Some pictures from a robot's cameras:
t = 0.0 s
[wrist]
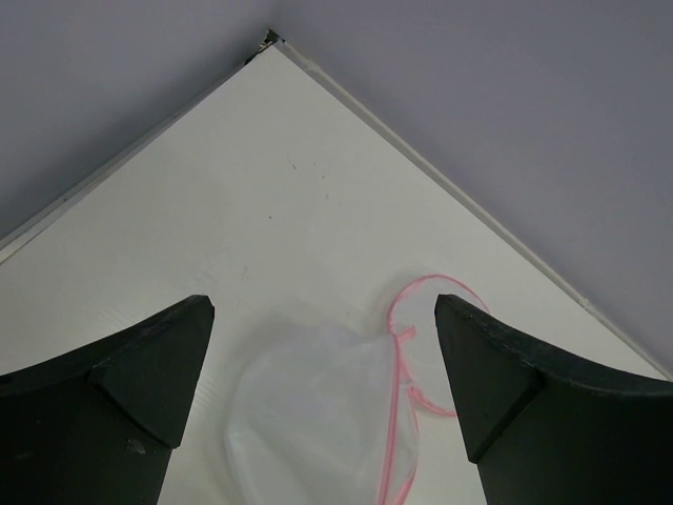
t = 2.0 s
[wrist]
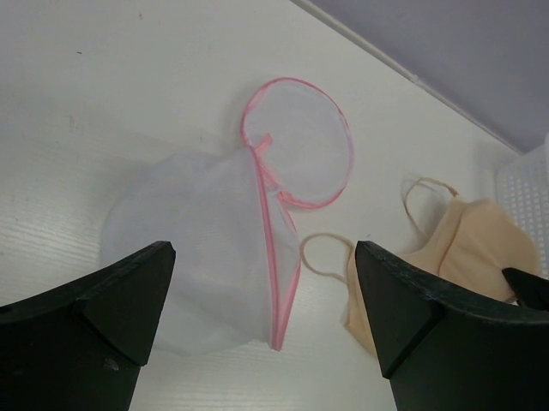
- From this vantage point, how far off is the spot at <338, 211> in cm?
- 43.4 cm.
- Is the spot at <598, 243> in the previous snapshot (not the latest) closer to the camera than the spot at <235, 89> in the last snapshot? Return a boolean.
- False
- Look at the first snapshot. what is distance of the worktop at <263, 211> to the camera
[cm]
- 46.0 cm.
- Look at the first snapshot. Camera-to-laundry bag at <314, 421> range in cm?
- 33.1 cm.
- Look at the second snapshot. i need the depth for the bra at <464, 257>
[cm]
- 45.6 cm.
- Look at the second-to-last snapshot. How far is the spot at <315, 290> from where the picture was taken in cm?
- 45.2 cm.
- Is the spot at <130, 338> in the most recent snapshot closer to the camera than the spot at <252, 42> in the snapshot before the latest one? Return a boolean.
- True
